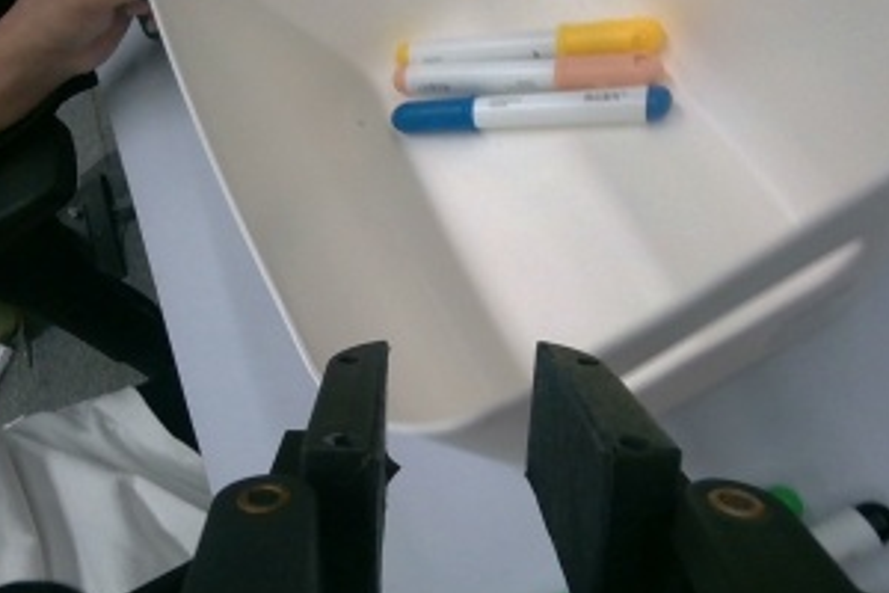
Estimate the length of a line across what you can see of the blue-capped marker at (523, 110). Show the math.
Physical size ≈ 13.2 cm
Edges: (392, 117), (670, 103)
Size in the image = √((670 − 392)² + (117 − 103)²) = 278 px
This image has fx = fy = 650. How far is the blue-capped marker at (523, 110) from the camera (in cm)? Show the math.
Depth = focal length × physical size ÷ size in the image = 650 × 13.2 ÷ 278 = 30.9 cm
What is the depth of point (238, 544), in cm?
6.3
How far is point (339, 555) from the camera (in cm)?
7.6
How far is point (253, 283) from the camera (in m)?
0.367
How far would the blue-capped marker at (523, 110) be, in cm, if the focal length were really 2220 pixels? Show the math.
Depth = focal length × physical size ÷ size in the image = 2220 × 13.2 ÷ 278 = 105.4 cm
